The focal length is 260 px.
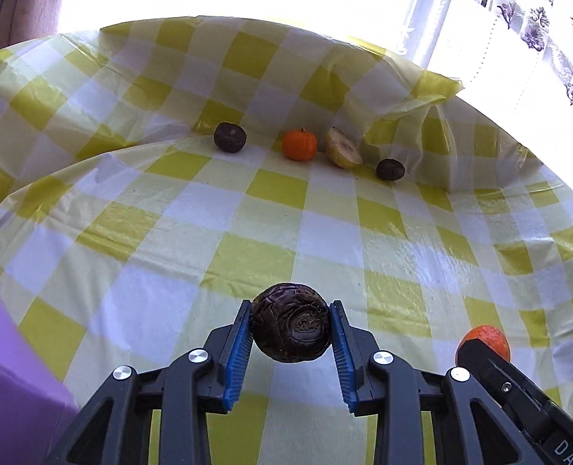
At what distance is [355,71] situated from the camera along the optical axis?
0.900 feet

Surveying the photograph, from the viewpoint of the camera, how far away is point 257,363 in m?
0.13

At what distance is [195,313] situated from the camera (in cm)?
14.3

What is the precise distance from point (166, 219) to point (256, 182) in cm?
10.4

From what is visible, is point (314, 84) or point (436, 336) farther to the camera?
point (314, 84)

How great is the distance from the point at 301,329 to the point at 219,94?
334mm

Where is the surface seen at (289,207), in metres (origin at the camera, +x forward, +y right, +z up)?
(0.243, 0.002, 0.024)

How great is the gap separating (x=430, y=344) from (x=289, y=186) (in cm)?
20.3

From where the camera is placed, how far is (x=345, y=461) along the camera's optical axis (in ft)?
0.30

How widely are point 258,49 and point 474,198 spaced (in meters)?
0.40

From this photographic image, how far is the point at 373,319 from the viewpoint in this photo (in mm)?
167

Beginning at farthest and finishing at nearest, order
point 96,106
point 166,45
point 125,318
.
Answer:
point 166,45 → point 96,106 → point 125,318

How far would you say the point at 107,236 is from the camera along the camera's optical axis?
16.6 centimetres

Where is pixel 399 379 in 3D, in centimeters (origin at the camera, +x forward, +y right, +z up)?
(6.4, 3.4, -4.4)

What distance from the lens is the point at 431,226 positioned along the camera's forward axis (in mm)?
285

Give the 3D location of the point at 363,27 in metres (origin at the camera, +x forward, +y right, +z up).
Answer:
(0.352, 0.137, 0.384)

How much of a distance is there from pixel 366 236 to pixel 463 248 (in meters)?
0.15

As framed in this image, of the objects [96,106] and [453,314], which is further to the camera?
[96,106]

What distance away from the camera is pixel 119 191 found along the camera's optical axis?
207 millimetres

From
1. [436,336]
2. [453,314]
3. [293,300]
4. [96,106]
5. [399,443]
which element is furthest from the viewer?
[96,106]

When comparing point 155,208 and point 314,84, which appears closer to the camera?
point 155,208

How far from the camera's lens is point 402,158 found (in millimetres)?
360

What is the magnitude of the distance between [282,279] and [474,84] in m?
0.47
